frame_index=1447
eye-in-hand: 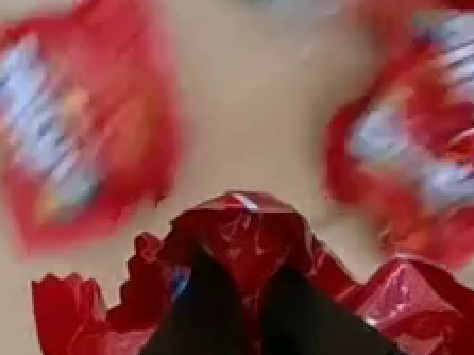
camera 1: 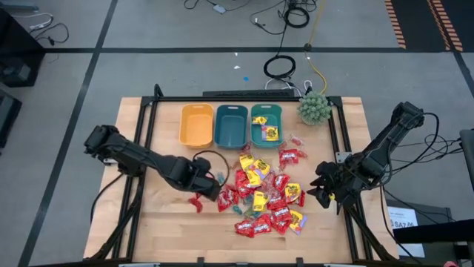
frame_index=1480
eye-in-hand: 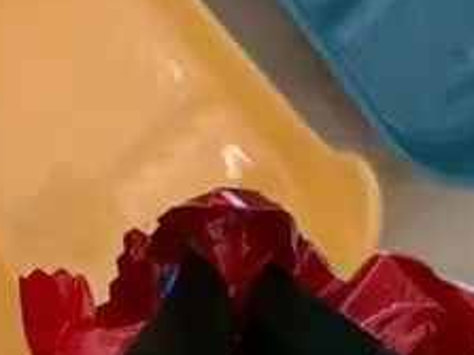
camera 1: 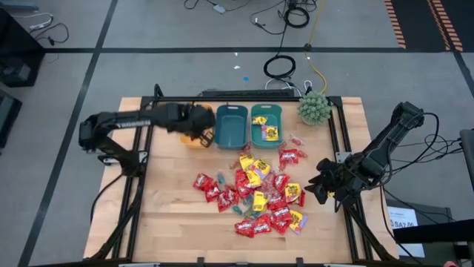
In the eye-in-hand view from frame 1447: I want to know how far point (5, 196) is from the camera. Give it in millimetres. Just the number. 221
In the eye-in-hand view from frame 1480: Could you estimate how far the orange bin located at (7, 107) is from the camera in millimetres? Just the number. 281
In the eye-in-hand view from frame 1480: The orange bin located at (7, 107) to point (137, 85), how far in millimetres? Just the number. 56
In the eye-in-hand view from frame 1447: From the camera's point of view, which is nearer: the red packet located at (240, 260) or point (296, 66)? red packet located at (240, 260)
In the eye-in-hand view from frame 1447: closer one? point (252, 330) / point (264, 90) point (252, 330)
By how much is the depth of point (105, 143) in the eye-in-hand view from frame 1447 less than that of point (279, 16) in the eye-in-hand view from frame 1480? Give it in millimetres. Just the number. 58
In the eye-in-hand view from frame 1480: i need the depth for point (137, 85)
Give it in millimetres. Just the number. 278
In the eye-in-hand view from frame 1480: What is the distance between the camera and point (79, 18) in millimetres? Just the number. 279
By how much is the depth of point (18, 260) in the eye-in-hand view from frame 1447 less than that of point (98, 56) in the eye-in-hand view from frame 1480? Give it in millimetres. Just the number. 54
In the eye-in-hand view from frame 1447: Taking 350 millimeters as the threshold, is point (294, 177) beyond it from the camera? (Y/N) N
